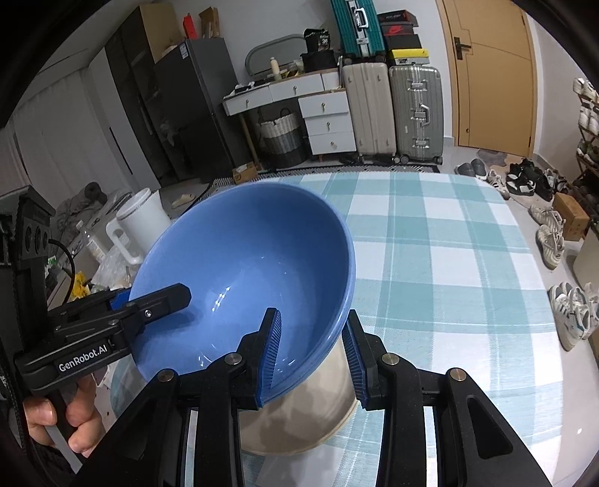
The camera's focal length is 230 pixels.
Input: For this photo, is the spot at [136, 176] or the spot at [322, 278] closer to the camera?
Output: Going with the spot at [322, 278].
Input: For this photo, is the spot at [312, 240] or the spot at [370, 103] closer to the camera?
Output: Going with the spot at [312, 240].
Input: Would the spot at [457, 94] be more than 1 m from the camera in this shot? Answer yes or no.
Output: Yes.
